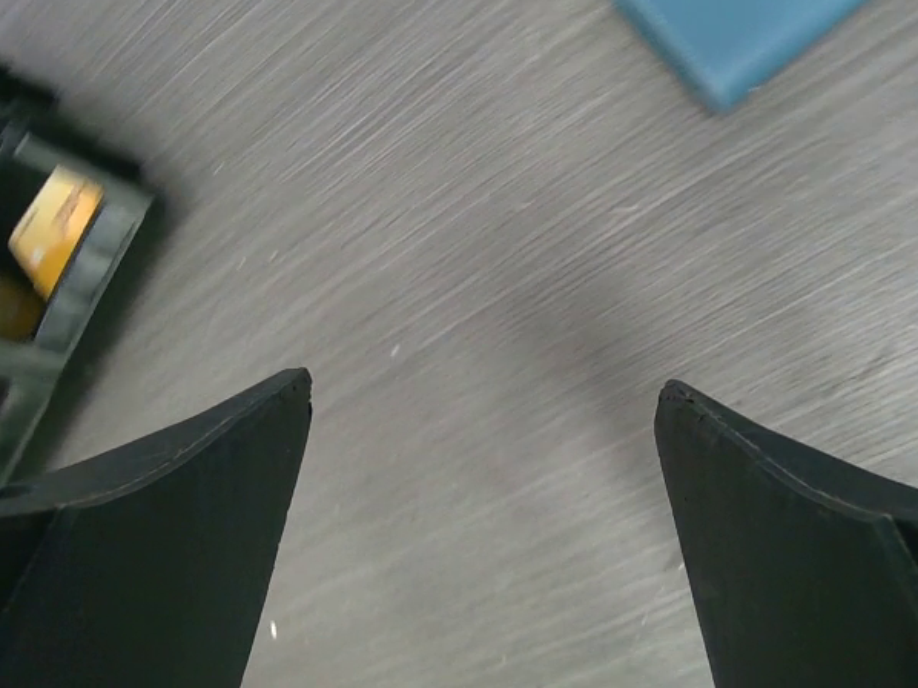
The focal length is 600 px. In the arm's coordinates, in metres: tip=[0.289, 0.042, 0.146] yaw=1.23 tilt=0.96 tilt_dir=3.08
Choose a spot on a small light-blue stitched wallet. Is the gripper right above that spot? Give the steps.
Small light-blue stitched wallet: pixel (728, 16)
Spot straight below the gripper: (590, 369)
Gap right in the image ≈ 0.059 m
Gap up in the image ≈ 0.140 m
Image right, in the arm's axes = (cos(yaw), sin(yaw)) = (cos(1.23), sin(1.23)) = (0.334, 0.942)
Image up, in the arm's axes = (-sin(yaw), cos(yaw)) = (-0.942, 0.334)
Move = gap right × image right + gap up × image up = 0.059 × (0.334, 0.942) + 0.140 × (-0.942, 0.334) = (-0.112, 0.102) m
Target = tip + move = (0.289, 0.042) + (-0.112, 0.102) = (0.177, 0.144) m
Length of the move = √((-0.112)² + 0.102²) = 0.151 m
Lined up (within 0.02 m)? 0.151 ≥ 0.02, so no
